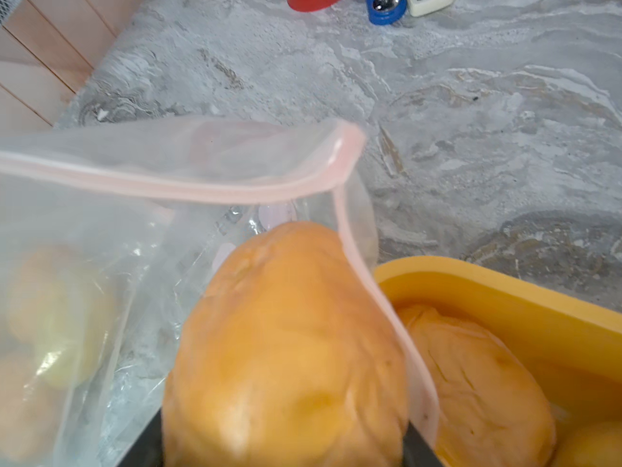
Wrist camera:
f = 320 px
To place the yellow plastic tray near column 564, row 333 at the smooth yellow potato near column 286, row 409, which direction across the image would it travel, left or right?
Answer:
left
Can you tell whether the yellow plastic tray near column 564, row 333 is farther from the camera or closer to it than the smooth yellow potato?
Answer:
farther
